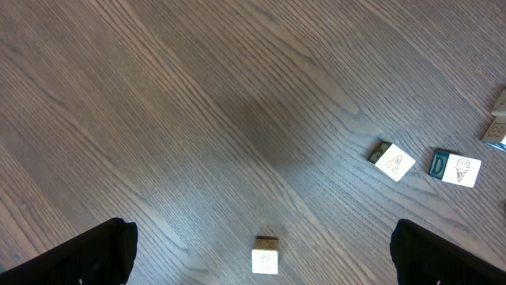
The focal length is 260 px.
fingertip advance needed to reach the stray cube at (390, 159): 16.5 cm.
fingertip advance needed to reach the small pale cube at (264, 252): 14.4 cm.
the small pale cube at (264, 252) lateral position vs fingertips: Right by 1.3 cm.
the stray cube at (390, 159) left or right of hand: Right.
Vertical TCP aim correction toward the small pale cube at (264, 252) (wrist cam): Down.
